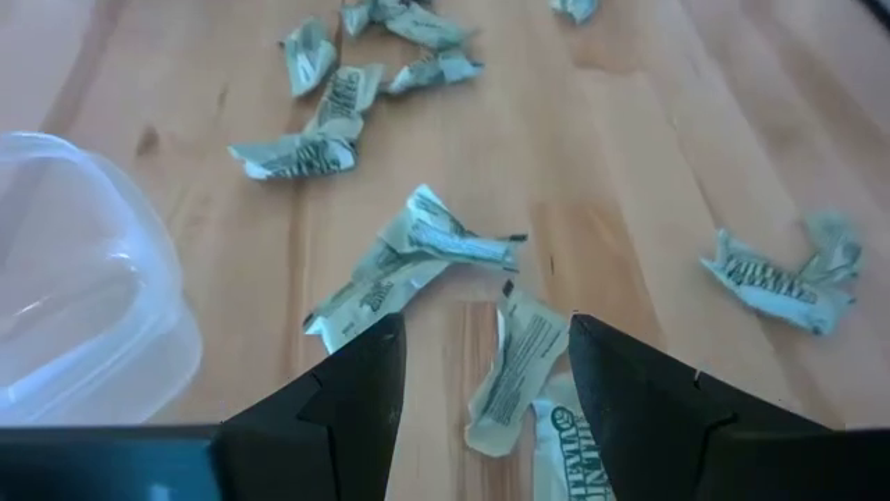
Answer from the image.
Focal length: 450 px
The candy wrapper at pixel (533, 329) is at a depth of 172 mm.
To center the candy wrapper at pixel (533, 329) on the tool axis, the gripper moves 22 mm to the right and 30 mm down.
